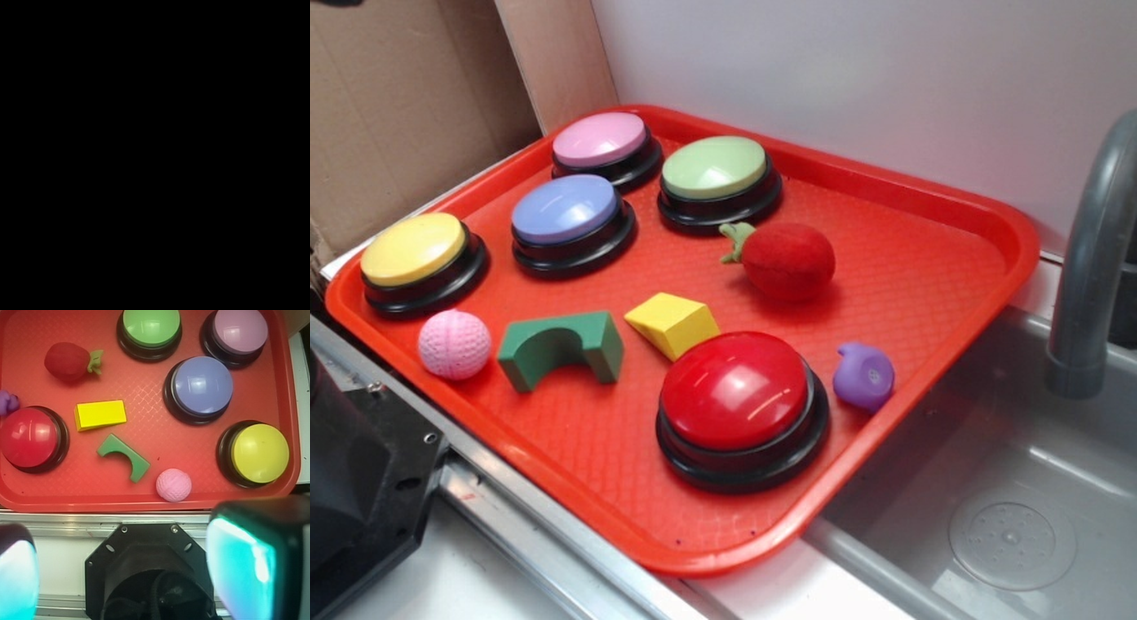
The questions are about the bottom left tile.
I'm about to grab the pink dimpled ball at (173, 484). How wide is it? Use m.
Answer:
Something like 0.043 m.
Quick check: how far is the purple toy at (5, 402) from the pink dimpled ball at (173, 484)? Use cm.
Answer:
23.2 cm
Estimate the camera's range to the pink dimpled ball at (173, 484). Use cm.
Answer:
27.7 cm.
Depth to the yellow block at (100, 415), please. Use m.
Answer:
The yellow block at (100, 415) sits about 0.289 m away.
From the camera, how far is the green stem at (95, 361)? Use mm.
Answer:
The green stem at (95, 361) sits about 281 mm away.
